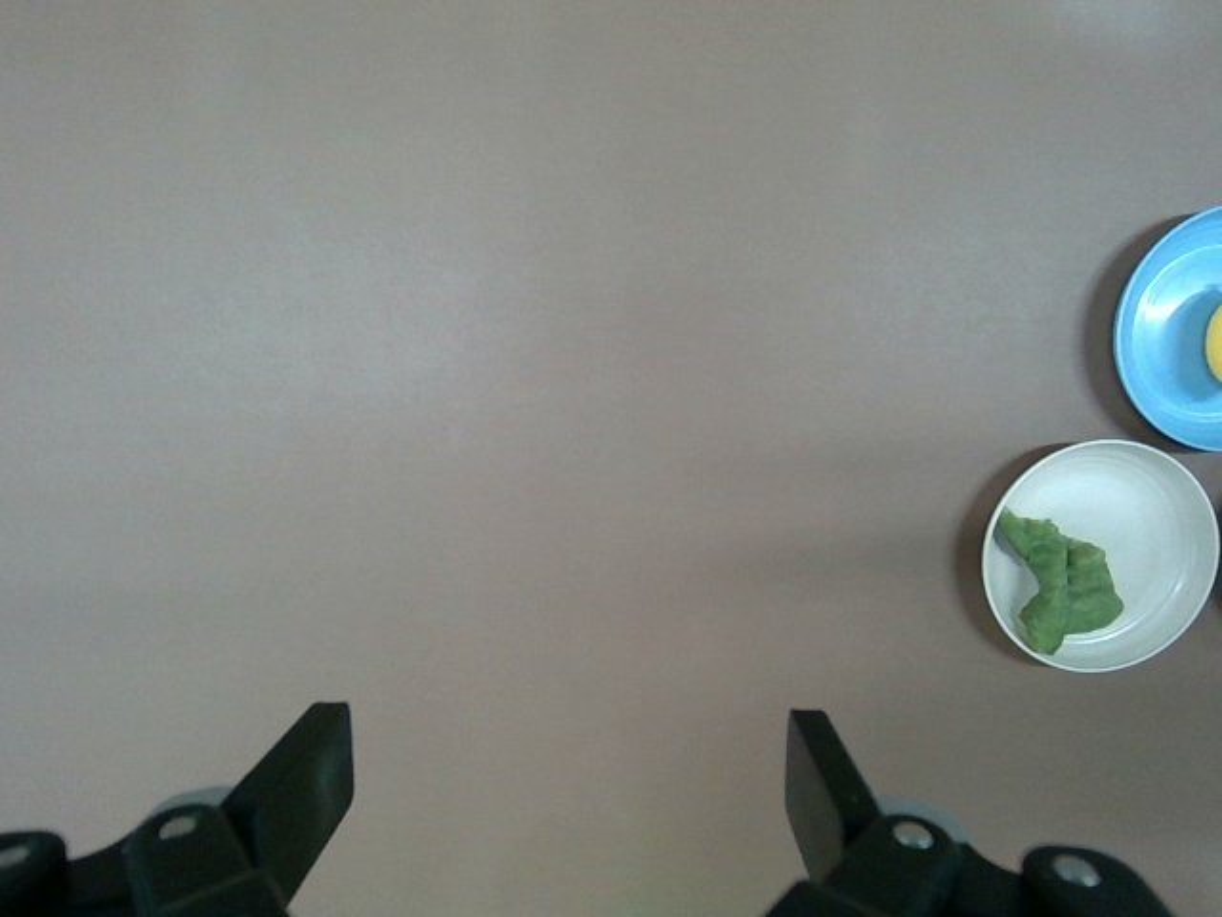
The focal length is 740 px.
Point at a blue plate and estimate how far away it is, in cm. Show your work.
Position in the image: (1173, 295)
Edge pixels: (1168, 232), (1168, 436)
Size in the image = 436 − 232 = 204 px
True size ≈ 16.4 cm
Depth = focal length × true size / size in the image = 740 × 16.4 / 204 = 59.5 cm
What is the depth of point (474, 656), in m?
0.643
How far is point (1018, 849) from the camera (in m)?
0.668
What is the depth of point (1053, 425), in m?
0.625
